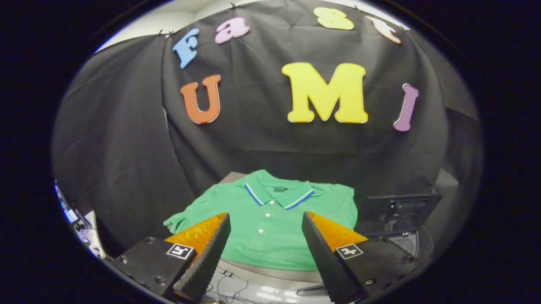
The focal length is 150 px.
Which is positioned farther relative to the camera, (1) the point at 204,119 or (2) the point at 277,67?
(1) the point at 204,119

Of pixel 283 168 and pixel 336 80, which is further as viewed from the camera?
pixel 283 168

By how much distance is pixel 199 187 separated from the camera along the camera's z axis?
3.665 ft

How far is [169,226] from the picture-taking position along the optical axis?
0.231m

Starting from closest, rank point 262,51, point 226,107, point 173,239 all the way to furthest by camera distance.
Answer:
point 173,239
point 262,51
point 226,107

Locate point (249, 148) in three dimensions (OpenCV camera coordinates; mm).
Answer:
(-118, -21, 818)

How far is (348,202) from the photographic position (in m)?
0.276

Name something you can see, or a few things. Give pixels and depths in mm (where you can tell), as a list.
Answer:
- dark raised panel (398, 212)
- buttoned placket (265, 219): 252 mm
- blue-and-white trimmed collar (279, 194): 318 mm
- grey tabletop (272, 273)

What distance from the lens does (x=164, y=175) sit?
864mm

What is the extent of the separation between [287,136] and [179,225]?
0.626 metres

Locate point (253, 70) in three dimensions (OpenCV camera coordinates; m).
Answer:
(-0.077, -0.448, 0.589)

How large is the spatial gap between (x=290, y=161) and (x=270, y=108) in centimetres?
33.3

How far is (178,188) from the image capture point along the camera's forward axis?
975 mm

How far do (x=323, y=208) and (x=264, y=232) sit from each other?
13.5 cm

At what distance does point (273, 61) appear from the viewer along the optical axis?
543mm

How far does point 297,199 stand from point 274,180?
94mm

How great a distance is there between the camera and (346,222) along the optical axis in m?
0.226

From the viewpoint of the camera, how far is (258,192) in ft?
1.037
